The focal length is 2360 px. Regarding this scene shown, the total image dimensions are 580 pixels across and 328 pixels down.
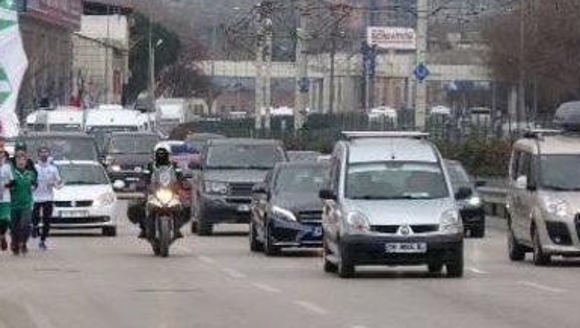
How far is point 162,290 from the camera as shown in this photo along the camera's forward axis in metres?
28.5

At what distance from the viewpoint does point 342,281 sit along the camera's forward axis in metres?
30.4

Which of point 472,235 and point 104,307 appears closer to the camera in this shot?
point 104,307

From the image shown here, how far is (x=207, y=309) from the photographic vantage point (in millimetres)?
25265

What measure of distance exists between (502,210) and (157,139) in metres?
16.1

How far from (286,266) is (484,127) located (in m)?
39.9

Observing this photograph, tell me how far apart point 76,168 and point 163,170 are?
7.59 meters

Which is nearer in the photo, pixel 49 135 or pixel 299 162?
pixel 299 162

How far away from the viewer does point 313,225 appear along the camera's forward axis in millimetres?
37511

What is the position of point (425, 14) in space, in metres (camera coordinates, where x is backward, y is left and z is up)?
(-71.95, -4.11, 4.55)

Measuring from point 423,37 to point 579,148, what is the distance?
37.1 meters

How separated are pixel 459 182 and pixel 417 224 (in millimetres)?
16157

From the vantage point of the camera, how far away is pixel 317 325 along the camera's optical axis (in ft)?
75.0

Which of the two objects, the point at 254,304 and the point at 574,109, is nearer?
the point at 254,304

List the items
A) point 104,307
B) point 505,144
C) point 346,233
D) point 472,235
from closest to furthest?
point 104,307, point 346,233, point 472,235, point 505,144

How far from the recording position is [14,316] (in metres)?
24.1

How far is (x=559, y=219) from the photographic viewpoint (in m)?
34.9

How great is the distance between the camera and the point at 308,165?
130 feet

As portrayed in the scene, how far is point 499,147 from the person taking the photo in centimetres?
6716

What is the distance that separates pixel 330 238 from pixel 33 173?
6.81m

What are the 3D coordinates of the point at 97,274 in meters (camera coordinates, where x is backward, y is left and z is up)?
(-32.07, 2.62, -1.50)

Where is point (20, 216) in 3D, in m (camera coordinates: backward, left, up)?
(-36.80, 4.21, -0.83)

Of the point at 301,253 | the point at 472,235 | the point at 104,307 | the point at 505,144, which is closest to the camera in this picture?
the point at 104,307
